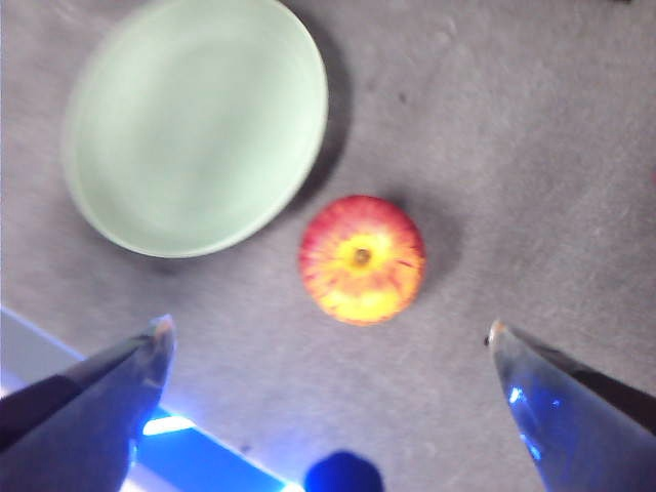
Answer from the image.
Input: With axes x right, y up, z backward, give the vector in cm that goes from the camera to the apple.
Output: (1.4, -0.6, -23.5)
